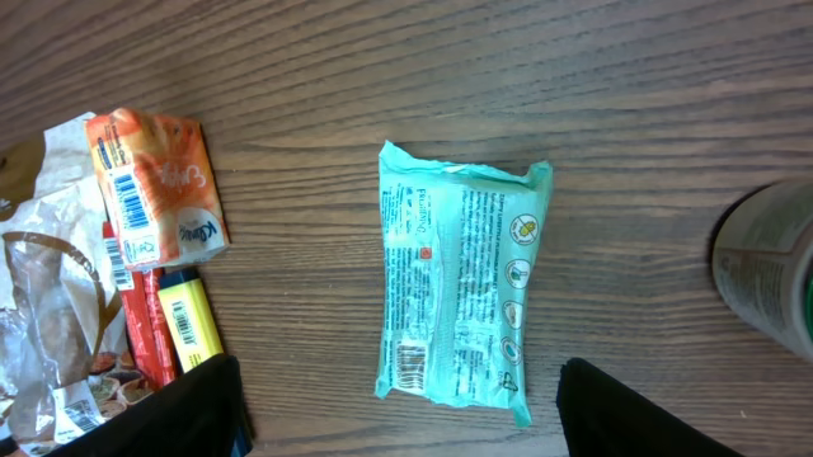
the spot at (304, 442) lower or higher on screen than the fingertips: Lower.
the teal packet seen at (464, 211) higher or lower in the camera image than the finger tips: Higher.
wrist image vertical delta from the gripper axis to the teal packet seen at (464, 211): Up by 3 mm.
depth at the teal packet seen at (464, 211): 180 mm.
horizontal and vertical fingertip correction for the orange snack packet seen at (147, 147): Left by 122 mm and up by 25 mm.
